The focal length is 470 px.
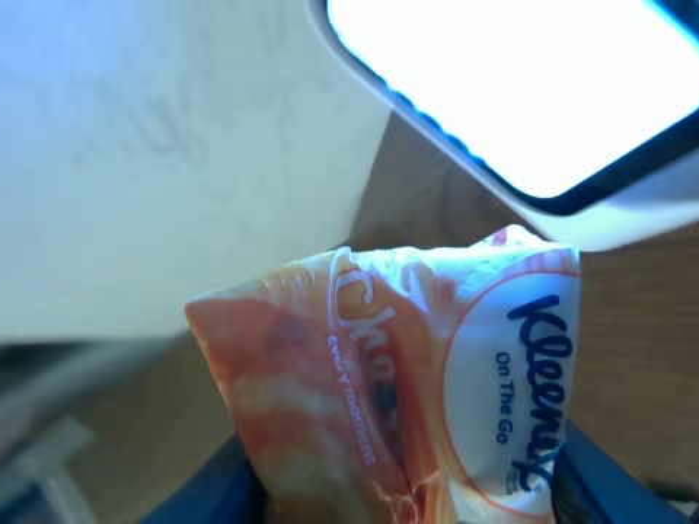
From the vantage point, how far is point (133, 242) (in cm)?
31.0

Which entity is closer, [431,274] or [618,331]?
[431,274]

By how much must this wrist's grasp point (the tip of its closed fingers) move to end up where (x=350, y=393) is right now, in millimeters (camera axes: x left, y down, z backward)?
(8, -15, 26)

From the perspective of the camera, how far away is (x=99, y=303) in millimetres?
397

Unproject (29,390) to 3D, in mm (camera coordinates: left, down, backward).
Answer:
(410, 166, -646)

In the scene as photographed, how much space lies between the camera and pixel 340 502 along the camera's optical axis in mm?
70

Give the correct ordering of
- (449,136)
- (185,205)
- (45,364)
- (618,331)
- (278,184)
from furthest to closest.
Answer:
(45,364), (278,184), (185,205), (618,331), (449,136)

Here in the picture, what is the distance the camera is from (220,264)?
1.638 feet

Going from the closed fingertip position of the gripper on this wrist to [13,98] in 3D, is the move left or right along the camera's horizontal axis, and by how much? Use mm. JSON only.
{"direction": "left", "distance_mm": 108}

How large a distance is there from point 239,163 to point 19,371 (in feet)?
1.787

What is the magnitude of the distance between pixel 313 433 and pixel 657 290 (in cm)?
16.8

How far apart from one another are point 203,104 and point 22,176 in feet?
0.235

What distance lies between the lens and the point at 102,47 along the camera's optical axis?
0.146m

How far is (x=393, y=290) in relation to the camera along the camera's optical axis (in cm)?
6.7

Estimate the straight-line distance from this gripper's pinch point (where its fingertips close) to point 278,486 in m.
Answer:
0.031

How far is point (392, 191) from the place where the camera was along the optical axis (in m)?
0.436

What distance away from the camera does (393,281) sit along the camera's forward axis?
0.067 meters

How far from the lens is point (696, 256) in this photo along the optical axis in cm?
15.2

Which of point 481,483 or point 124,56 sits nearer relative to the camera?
point 481,483

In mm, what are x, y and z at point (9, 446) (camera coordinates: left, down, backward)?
(429, 234, -638)

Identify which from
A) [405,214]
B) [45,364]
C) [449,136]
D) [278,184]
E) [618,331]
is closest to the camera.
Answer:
[449,136]

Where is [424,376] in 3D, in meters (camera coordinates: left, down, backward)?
(-0.011, 0.016, -0.066)

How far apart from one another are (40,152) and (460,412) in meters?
0.179

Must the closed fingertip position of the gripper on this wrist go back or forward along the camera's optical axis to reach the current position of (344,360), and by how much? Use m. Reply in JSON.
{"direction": "back", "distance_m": 0.026}

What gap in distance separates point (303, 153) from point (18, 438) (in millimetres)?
590

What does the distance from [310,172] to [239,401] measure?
0.307 meters

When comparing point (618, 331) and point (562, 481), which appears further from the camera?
point (618, 331)
